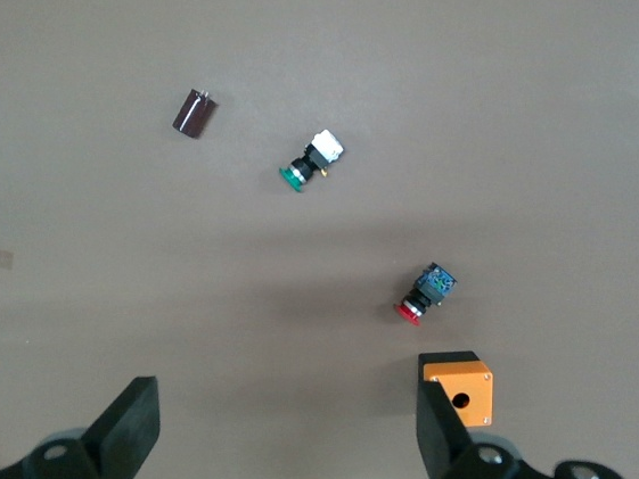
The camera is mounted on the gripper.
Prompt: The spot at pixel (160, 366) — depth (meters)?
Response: 0.600 m

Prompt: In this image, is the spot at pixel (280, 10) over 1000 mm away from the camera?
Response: Nope

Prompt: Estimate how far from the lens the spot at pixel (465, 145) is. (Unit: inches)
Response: 21.5 in

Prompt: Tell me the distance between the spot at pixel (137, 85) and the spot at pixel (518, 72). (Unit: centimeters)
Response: 46.7 cm

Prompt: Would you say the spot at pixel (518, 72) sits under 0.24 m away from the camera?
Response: Nope

